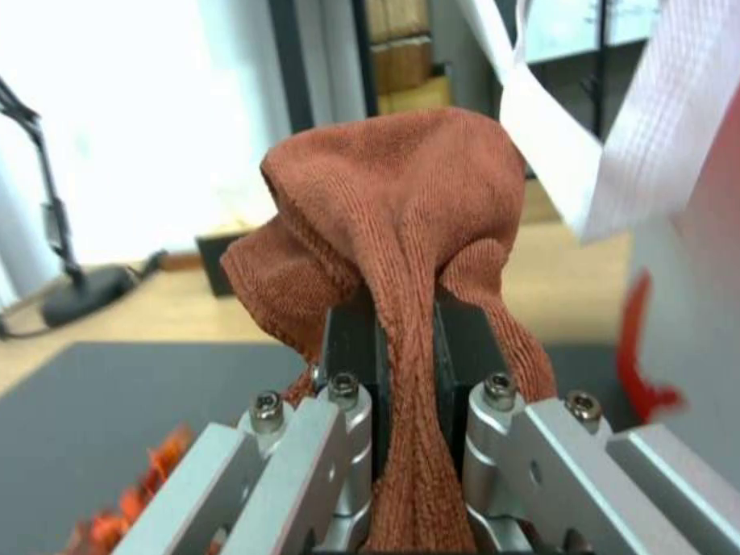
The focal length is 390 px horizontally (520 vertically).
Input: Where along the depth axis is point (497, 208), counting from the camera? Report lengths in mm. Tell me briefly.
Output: Point (497, 208) sits 139 millimetres from the camera.
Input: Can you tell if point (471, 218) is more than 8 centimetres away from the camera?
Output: yes
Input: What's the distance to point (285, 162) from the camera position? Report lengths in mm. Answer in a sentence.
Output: In this image, the depth of point (285, 162) is roughly 153 millimetres.
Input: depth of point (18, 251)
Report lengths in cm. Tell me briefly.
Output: Point (18, 251) is at a depth of 94.5 centimetres.
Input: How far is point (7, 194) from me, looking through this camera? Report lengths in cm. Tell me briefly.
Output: Point (7, 194) has a depth from the camera of 93.8 centimetres.
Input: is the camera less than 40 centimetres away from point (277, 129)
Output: no
